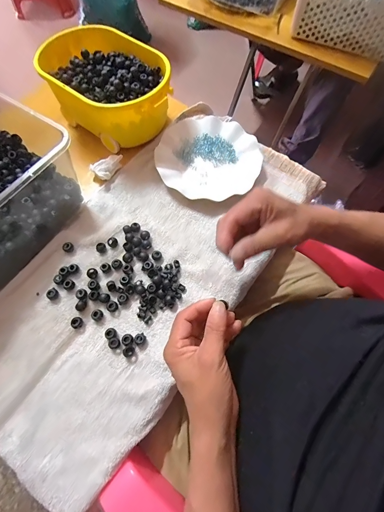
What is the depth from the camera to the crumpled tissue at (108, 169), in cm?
46.3
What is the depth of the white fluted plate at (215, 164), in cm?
48.3
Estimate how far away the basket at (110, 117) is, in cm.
47.9
